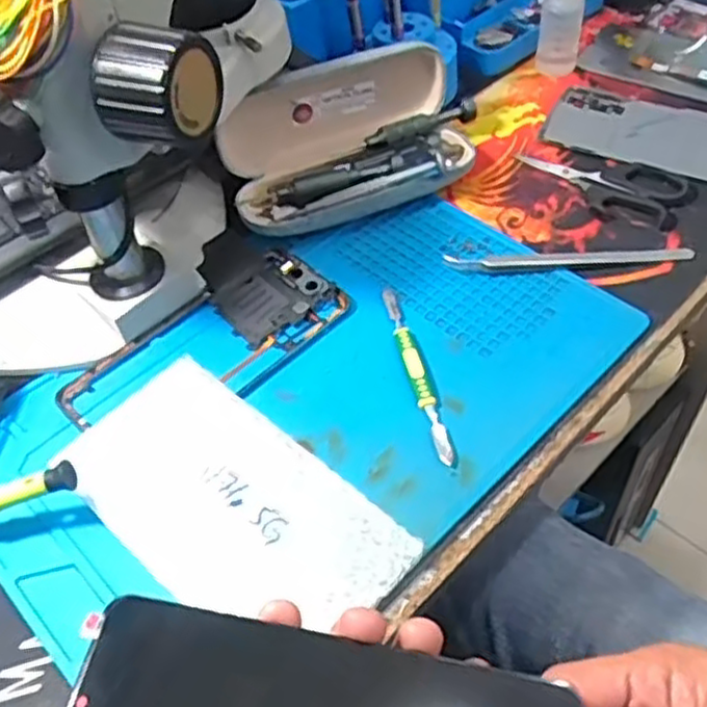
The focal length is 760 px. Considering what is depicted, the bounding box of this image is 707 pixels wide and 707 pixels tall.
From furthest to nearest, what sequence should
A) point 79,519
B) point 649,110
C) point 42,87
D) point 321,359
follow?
point 649,110
point 321,359
point 79,519
point 42,87

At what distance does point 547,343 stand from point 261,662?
0.817ft

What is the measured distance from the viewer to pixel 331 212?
0.48m

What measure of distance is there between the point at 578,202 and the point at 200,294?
9.81 inches

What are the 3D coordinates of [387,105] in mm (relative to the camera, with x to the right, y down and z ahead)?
(23, -170, 519)

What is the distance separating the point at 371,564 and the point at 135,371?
0.581 feet

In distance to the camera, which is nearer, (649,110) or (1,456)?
(1,456)

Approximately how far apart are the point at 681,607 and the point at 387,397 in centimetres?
24.7

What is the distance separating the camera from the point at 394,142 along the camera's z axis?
499 millimetres

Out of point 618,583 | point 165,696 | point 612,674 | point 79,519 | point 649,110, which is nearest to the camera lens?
point 165,696

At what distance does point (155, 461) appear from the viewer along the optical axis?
38.5 centimetres

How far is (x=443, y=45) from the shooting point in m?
0.55

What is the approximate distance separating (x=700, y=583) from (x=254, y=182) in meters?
0.90

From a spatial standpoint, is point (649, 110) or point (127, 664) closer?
point (127, 664)

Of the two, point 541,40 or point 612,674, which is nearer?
point 612,674

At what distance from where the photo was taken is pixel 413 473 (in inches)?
14.81

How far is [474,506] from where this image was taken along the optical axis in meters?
0.37

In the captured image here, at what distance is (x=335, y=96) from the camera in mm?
502

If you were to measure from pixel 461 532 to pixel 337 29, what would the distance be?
1.305ft

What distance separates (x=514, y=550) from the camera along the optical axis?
1.688ft

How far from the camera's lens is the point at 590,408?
39.8 centimetres

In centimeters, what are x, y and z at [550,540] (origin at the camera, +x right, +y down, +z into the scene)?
(13.6, 12.9, 52.1)

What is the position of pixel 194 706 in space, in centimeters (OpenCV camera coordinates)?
(-5.0, 11.0, 23.6)
